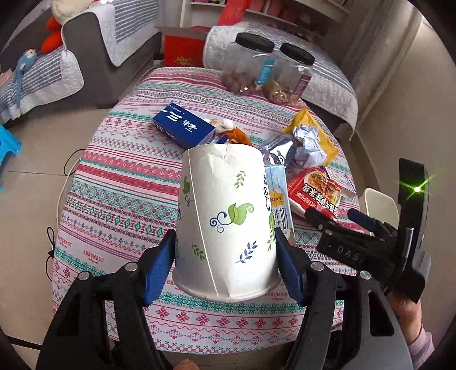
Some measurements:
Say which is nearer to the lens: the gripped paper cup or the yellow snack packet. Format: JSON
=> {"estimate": "gripped paper cup"}
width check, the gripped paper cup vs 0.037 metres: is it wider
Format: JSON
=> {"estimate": true}
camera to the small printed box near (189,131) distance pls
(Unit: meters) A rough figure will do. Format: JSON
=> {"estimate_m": 0.28}
